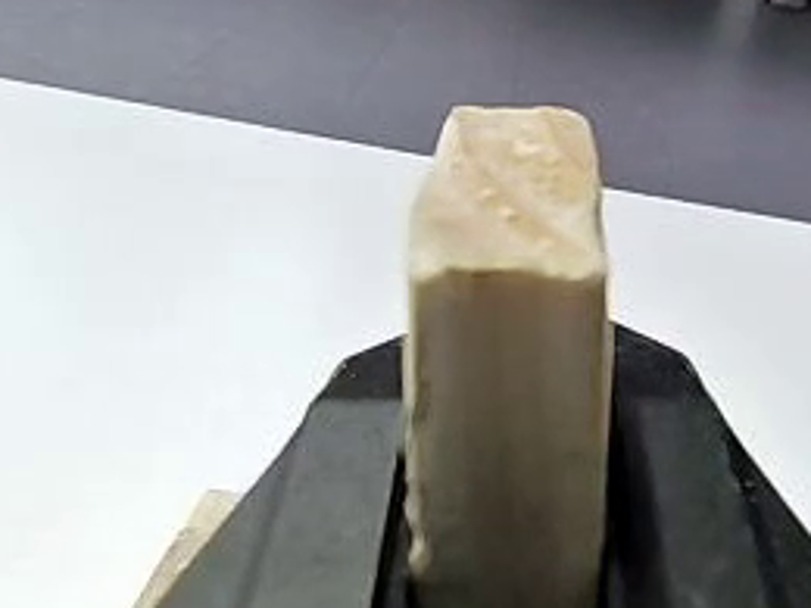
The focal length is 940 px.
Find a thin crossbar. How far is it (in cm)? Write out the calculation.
Pixel: (506, 207)
Edges: (407, 528), (603, 528)
Span in pixels = 603 - 407 = 196 px
Actual span ≈ 1.3 cm
Distance from the camera = focal length * actual span / span in pixels = 940 * 1.3 / 196 = 6.2 cm
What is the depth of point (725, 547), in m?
0.063
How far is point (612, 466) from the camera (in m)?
0.071
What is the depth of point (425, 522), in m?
0.063
